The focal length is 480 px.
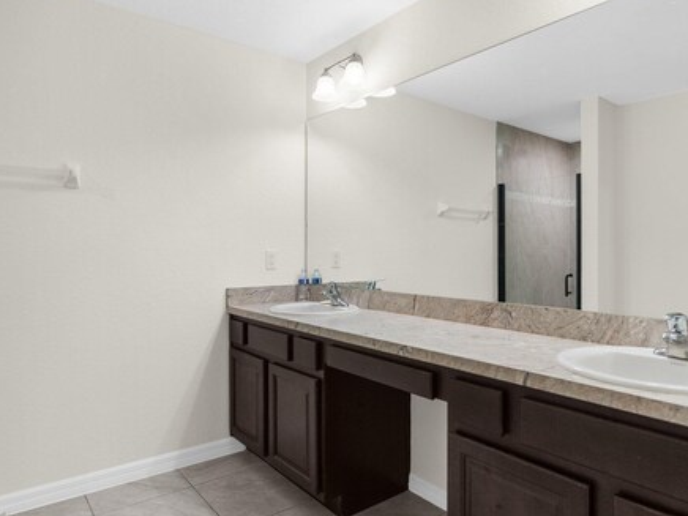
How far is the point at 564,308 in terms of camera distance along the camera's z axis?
178 cm

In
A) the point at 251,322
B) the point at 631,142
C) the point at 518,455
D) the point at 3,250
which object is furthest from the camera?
the point at 251,322

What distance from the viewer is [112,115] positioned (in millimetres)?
2297

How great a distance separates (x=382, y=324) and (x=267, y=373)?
657mm

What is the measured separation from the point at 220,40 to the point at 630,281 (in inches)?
91.1

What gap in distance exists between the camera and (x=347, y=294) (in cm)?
275

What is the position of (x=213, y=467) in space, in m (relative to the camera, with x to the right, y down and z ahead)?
(-0.69, 1.10, 2.53)

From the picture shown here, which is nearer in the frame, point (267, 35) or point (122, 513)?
point (122, 513)

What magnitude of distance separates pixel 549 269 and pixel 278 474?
1.65m

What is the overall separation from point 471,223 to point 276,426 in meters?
1.30

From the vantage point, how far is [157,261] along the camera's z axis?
2438mm

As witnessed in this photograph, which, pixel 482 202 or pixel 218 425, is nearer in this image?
pixel 482 202

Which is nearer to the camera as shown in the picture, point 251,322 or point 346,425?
point 346,425

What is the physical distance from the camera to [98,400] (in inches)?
90.2

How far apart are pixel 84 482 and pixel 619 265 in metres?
2.44

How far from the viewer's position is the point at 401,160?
2.47m

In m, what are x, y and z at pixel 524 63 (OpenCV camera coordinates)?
(0.70, -0.75, 1.90)

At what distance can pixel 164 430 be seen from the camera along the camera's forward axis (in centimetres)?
249

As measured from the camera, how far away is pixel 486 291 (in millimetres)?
2047

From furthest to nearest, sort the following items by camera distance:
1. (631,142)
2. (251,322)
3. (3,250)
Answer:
(251,322)
(3,250)
(631,142)

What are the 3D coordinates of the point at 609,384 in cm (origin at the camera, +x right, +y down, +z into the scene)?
(60, 28, 112)

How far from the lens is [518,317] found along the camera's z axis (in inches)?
75.4

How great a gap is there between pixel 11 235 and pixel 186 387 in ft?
3.67
